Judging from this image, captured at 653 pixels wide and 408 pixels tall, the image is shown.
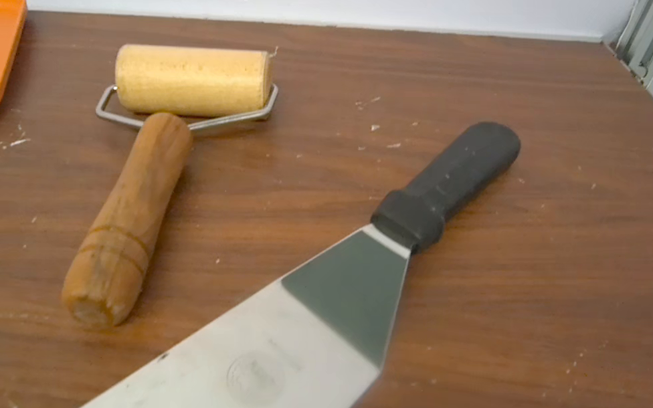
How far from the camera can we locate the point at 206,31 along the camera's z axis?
42.8 centimetres

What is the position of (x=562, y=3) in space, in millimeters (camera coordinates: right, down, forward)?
(227, -183, 470)

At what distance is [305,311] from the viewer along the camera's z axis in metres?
0.197

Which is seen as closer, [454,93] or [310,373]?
[310,373]

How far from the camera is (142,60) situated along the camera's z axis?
280mm

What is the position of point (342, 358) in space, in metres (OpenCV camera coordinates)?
(0.006, 0.059, 0.184)

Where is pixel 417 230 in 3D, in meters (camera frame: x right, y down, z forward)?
(0.044, 0.013, 0.231)

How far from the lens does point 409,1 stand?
46.2 centimetres

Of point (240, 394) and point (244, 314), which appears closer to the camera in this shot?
point (240, 394)

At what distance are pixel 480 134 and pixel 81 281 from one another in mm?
239

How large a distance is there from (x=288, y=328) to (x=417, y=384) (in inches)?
2.21

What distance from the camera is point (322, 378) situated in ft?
0.577

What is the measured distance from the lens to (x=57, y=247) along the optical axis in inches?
8.49

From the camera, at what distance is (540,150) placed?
0.319 metres

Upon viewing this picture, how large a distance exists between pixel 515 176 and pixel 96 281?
0.805 ft

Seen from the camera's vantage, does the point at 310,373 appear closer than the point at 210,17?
Yes

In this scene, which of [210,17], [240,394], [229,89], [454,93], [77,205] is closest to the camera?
[240,394]

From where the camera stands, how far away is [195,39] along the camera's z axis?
0.418 m

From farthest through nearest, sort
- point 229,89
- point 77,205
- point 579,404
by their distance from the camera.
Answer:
1. point 229,89
2. point 77,205
3. point 579,404

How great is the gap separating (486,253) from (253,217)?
124 mm

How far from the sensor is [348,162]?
288mm

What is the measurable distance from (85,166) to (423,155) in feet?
0.698

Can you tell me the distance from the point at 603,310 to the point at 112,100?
0.324 m
